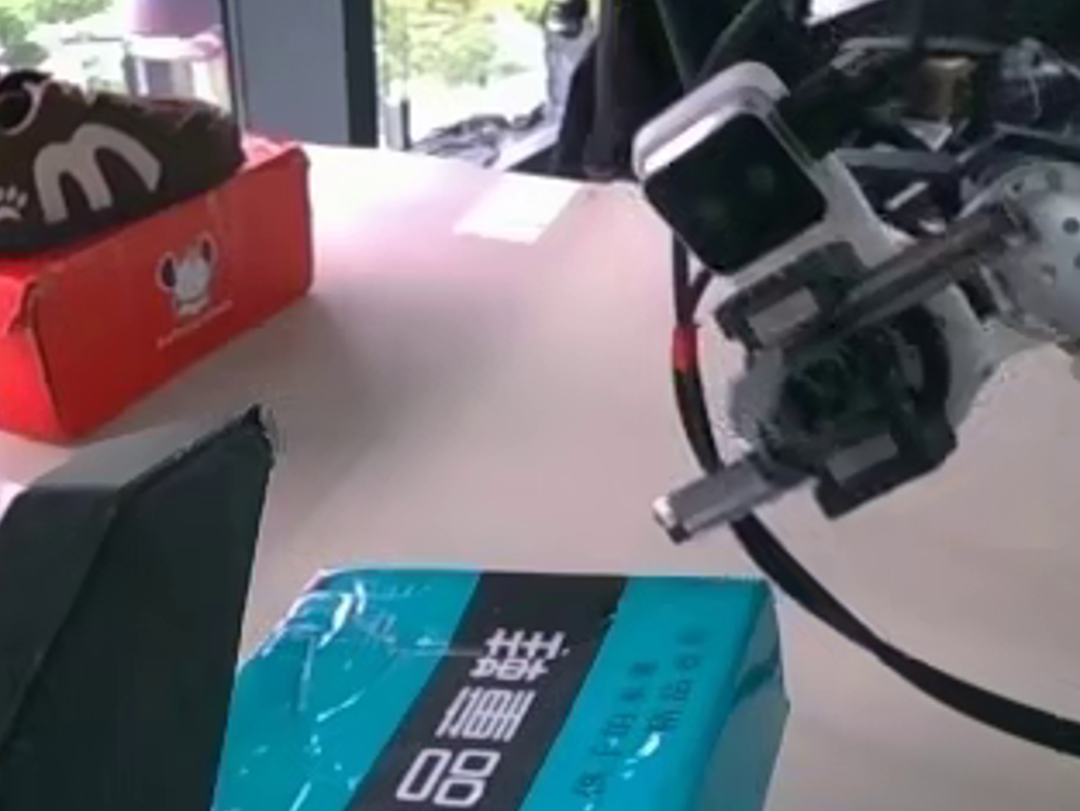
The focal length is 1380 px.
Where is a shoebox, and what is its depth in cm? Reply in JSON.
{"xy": [36, 346], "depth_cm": 51.5}
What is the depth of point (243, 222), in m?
0.602
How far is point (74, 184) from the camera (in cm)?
52.5
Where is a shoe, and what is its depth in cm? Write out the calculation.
Location: (43, 167)
Opposite edges: (55, 82), (107, 228)
Span in the image = √((107 - 55)² + (228 - 82)²) = 155 px
True span ≈ 5.9 cm
Depth = focal length × true span / span in the image = 1380 × 5.9 / 155 = 52.5 cm
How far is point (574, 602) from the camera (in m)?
0.319
